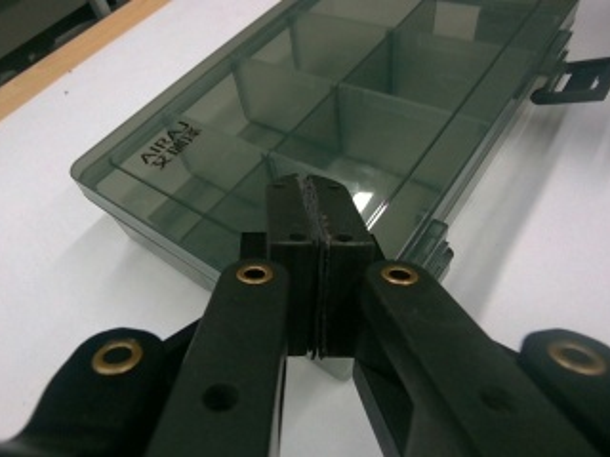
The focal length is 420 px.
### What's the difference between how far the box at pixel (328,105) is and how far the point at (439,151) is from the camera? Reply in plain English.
The box at pixel (328,105) is more remote from the camera than the point at (439,151) by 3.6 centimetres.

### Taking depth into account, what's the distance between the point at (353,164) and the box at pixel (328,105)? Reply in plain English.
Straight-line distance, the point at (353,164) to the box at pixel (328,105): 3.6 centimetres.

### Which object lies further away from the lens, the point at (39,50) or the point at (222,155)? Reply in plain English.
Depth comparison of the point at (39,50) and the point at (222,155): the farther is the point at (39,50).

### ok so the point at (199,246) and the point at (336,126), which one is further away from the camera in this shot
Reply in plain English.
Measured from the camera, the farther of the point at (199,246) and the point at (336,126) is the point at (336,126).

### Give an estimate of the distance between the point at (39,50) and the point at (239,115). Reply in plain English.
Straight-line distance, the point at (39,50) to the point at (239,115): 184.0 centimetres.

